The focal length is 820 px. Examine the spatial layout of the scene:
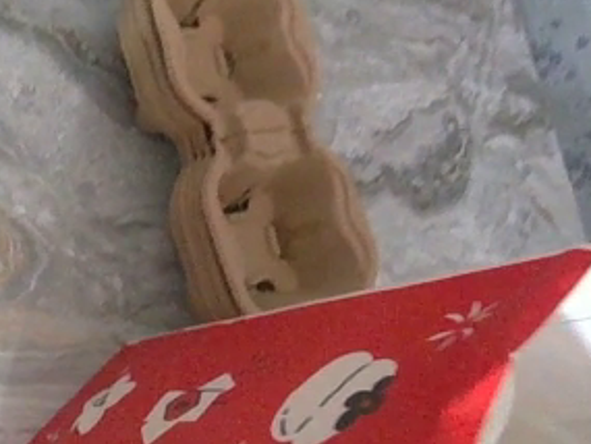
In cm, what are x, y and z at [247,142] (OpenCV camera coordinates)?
(-2.5, -4.1, 41.7)

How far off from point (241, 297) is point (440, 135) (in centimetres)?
31.3

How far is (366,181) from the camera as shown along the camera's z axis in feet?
1.90

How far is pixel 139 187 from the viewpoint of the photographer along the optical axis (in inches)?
17.78

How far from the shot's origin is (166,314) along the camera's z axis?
0.44 m

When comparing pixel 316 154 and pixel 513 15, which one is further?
pixel 513 15

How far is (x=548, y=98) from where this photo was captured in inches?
33.44

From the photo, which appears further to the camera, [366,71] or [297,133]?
[366,71]

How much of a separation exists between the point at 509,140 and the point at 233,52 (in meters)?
0.32

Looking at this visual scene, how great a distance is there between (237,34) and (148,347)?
0.638 ft

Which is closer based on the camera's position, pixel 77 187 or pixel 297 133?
pixel 77 187

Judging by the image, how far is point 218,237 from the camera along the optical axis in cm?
38.9

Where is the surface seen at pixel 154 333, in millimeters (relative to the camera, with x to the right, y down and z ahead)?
(-76, 60, 436)

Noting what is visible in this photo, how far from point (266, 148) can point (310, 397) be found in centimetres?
19.9

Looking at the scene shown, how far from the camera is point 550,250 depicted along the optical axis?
71.4 cm

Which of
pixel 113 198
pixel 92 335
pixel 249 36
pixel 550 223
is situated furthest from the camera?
pixel 550 223

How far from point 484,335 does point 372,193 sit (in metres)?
0.37

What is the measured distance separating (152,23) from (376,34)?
0.884 ft

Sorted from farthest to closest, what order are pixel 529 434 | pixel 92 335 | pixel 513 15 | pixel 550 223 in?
pixel 513 15, pixel 550 223, pixel 92 335, pixel 529 434

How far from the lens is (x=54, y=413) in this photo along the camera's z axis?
0.39 metres

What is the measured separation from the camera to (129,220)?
0.44 m

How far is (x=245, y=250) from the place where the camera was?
0.45 meters

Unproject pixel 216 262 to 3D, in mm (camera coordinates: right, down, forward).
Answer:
(-39, 19, 394)
